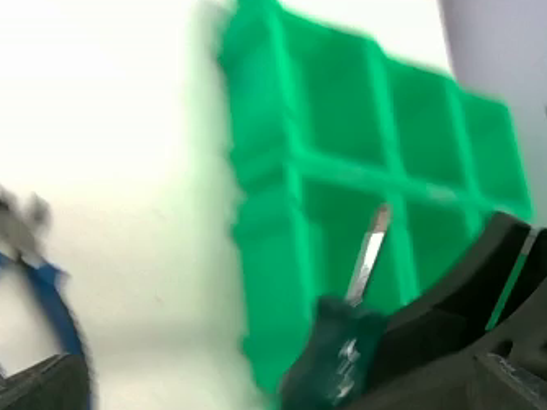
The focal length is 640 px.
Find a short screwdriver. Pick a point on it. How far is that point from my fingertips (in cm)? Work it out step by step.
Where the fingertips would meet: pixel (274, 368), depth ≈ 14.9 cm
Short screwdriver: pixel (322, 379), depth ≈ 23.8 cm
Forward = object depth − fingertip depth = 23.8 − 14.9 = 8.9 cm
Right of the fingertips ≈ 1.4 cm
Down from the fingertips ≈ 1.4 cm
Straight-line distance = √(forward² + right² + down²) = √(8.9² + 1.4² + 1.4²) = 9.1 cm
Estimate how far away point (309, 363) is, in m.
0.242
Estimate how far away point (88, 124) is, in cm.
44.5
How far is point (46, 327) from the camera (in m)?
0.393
